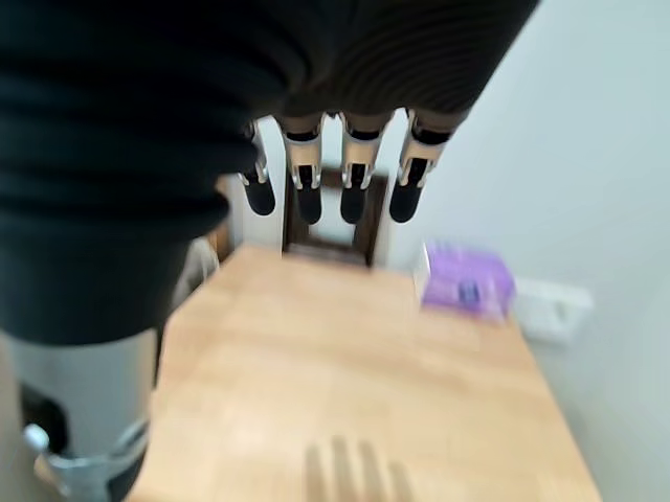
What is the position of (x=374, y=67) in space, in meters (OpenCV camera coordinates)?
(0.011, -0.040, 0.067)

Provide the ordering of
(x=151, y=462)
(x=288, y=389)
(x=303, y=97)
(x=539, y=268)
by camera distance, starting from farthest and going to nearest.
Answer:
(x=539, y=268), (x=288, y=389), (x=151, y=462), (x=303, y=97)

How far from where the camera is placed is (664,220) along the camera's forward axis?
0.594m

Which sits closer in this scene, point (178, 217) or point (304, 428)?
point (178, 217)

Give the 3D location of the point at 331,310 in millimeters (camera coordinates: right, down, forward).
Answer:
(21, 74, 568)

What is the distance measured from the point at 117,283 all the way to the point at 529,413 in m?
0.521

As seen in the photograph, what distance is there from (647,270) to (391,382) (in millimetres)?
577

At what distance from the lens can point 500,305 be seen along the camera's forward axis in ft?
1.999

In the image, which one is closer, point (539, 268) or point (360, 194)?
point (360, 194)

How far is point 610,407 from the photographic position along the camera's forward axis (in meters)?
0.656

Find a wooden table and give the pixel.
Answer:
[357, 356]

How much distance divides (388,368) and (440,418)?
9.0cm

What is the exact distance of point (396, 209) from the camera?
0.577ft

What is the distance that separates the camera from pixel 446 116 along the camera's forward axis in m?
0.082

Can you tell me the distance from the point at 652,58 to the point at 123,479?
84.6cm

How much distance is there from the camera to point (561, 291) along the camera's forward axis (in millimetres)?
671

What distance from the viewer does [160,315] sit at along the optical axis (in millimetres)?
80

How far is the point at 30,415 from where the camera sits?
7.4 cm
